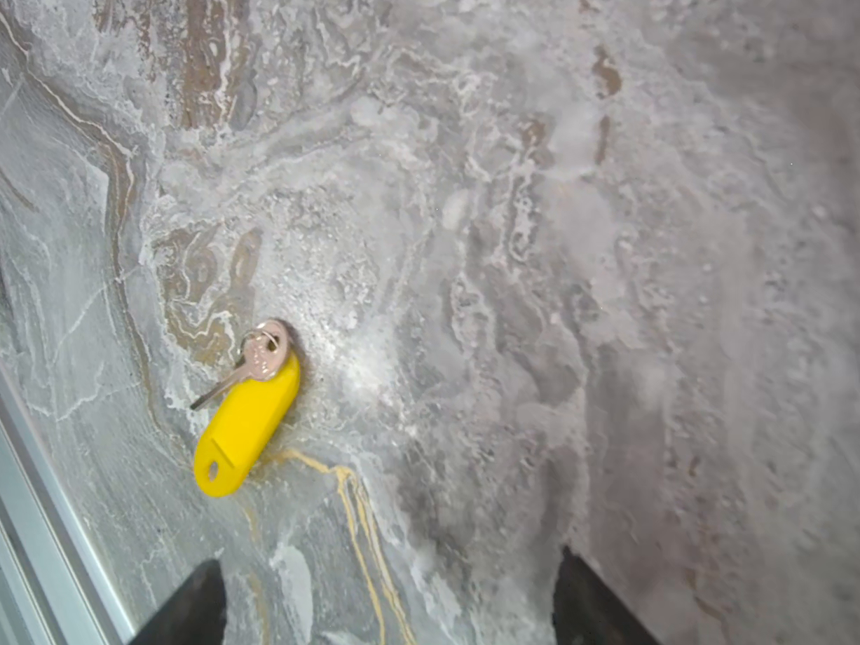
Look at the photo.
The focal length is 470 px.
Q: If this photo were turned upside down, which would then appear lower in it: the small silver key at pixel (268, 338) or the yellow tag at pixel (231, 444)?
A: the small silver key
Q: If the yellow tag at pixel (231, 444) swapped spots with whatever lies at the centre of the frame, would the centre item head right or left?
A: left
